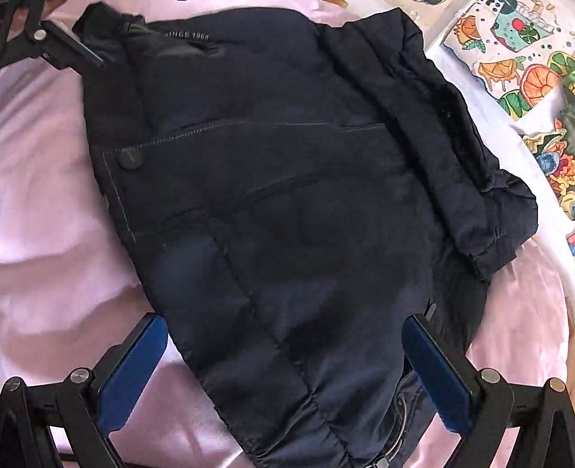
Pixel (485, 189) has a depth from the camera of 31.4cm.
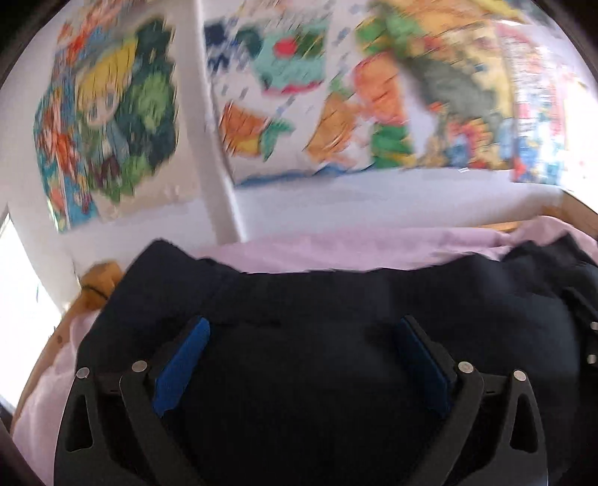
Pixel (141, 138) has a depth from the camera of 24.8cm.
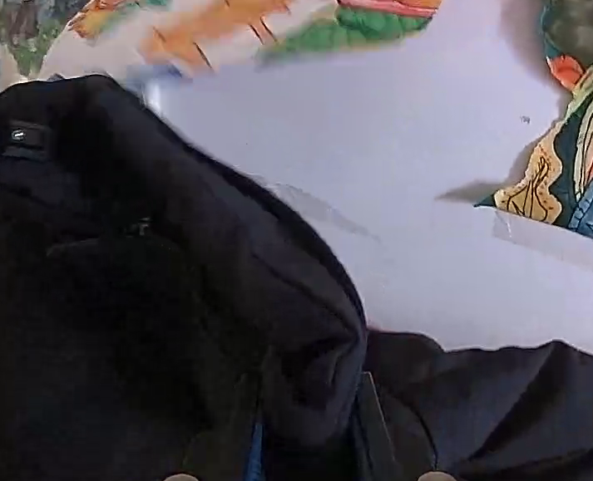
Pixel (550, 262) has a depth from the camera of 30.3cm.
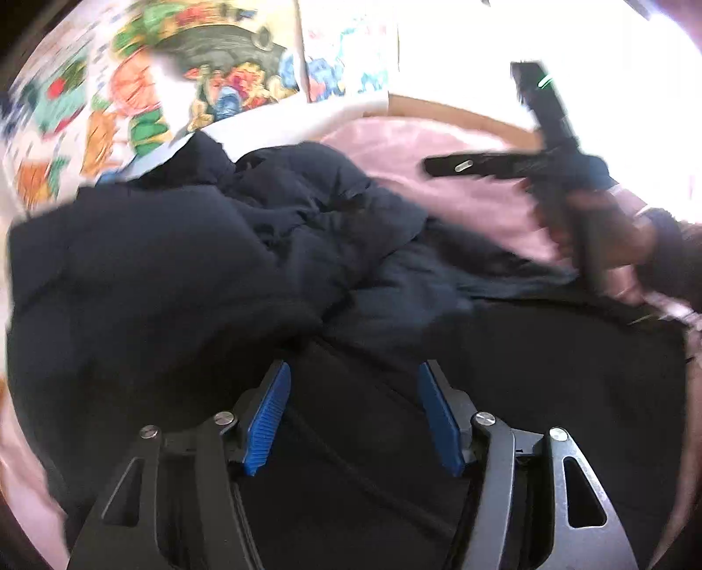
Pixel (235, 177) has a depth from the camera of 27.0cm.
